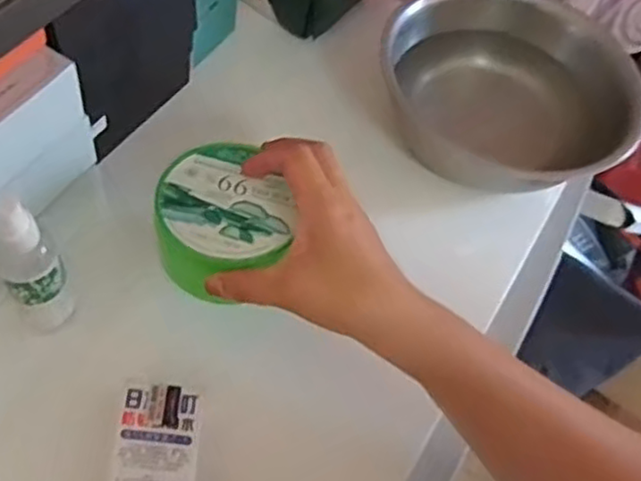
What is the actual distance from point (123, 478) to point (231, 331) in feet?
0.430

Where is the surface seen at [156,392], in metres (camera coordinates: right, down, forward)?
(-0.103, 0.092, 0.420)

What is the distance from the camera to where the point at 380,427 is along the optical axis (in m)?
0.494

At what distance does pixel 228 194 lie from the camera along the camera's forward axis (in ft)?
1.436

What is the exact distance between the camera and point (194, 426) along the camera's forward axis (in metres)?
0.417

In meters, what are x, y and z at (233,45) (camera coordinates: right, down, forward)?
(-0.083, -0.183, 0.624)

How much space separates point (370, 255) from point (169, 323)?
0.166 m

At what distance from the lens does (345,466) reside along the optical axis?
1.576 ft

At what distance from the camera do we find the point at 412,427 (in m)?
0.499

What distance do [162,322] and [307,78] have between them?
282 mm

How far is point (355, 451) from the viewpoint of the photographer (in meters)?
0.485

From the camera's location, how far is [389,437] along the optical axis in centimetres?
49.3

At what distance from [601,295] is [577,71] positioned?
48.3cm

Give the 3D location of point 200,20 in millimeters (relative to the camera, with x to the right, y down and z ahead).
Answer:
(-102, -185, 557)

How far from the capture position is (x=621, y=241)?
1.088 metres

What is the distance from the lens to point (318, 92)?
2.120 ft
